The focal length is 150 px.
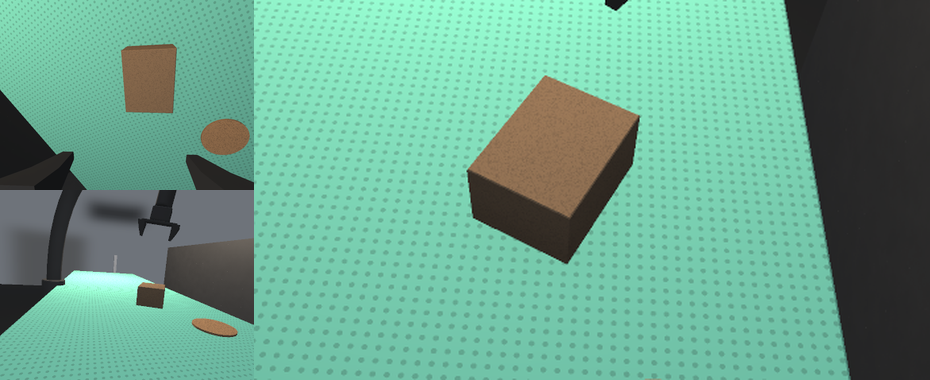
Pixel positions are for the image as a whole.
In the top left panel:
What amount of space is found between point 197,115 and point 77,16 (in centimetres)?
28.1

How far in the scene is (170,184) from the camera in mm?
385

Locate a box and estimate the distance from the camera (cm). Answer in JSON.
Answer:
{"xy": [149, 78], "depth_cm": 22.6}

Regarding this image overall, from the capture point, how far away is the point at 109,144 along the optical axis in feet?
1.195

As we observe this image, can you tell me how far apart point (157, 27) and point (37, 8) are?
0.677ft

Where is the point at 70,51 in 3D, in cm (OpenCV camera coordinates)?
(-10.4, -8.1, 28.7)

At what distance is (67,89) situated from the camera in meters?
0.322

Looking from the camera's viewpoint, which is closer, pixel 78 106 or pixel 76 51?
pixel 76 51

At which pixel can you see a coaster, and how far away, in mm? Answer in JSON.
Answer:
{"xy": [225, 136], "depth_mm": 301}

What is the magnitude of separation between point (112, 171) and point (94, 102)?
0.197 m

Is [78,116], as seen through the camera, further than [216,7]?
Yes

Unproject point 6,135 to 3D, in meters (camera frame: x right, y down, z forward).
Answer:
(-1.270, 0.423, 1.628)

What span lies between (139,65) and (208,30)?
0.122 metres

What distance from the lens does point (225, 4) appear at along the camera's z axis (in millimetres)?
221

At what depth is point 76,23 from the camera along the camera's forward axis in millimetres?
266

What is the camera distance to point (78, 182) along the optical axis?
1552 mm

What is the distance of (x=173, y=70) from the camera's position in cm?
21.6

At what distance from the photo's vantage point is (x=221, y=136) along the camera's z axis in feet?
0.993

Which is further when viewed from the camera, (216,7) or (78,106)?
(78,106)
